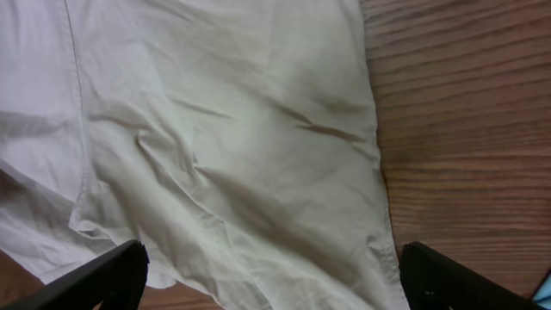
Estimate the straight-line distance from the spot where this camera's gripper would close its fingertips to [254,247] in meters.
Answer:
0.22

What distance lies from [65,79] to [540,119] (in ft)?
1.40

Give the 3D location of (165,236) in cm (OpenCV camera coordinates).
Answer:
(-12.4, 9.5, 32.1)

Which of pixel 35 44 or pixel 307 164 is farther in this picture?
pixel 35 44

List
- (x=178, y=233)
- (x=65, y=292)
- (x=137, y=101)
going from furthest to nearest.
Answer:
(x=178, y=233) → (x=137, y=101) → (x=65, y=292)

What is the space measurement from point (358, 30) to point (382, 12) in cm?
2.1

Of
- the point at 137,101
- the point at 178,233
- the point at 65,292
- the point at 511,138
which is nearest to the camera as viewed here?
the point at 65,292

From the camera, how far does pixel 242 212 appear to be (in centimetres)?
29.1

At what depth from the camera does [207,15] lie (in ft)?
0.78

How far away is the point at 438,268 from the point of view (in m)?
0.08

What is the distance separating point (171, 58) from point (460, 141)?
0.26 metres

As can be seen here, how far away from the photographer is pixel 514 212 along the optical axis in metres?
0.23

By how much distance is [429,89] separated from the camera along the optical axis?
22.1cm

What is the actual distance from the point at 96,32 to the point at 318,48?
21.0 centimetres

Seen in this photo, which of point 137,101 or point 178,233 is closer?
point 137,101

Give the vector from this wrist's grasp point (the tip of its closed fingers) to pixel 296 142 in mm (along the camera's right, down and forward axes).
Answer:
(22, -45, 161)

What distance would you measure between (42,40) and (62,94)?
0.05 meters

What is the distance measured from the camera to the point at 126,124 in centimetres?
28.7

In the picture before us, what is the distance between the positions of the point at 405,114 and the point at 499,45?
3.11 inches

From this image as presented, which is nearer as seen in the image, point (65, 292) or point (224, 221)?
point (65, 292)

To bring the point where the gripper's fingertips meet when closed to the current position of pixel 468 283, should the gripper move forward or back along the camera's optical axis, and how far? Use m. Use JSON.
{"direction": "back", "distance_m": 0.028}

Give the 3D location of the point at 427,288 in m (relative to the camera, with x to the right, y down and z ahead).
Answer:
(0.046, 0.040, 0.082)

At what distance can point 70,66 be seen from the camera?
281mm

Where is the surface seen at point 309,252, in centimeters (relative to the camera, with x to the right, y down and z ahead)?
(3.8, 10.2, 28.8)

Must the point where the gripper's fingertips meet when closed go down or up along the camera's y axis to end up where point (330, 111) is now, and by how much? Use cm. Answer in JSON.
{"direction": "up", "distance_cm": 7.1}

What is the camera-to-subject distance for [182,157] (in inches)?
11.24

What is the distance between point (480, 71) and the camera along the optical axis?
210mm
